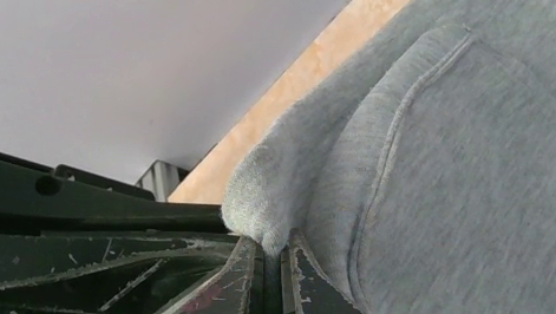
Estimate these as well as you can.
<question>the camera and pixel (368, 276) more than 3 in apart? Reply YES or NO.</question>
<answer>YES</answer>
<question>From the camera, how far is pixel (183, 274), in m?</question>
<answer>Roughly 0.191 m from the viewpoint.</answer>
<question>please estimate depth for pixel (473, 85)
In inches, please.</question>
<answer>The depth is 8.9 in.</answer>
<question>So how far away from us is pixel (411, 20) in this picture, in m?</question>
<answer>Its depth is about 0.239 m.</answer>
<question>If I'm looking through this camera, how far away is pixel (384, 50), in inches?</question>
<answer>Maybe 8.9 in.</answer>
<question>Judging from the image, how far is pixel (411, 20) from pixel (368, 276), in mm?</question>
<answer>It comes to 125 mm.</answer>
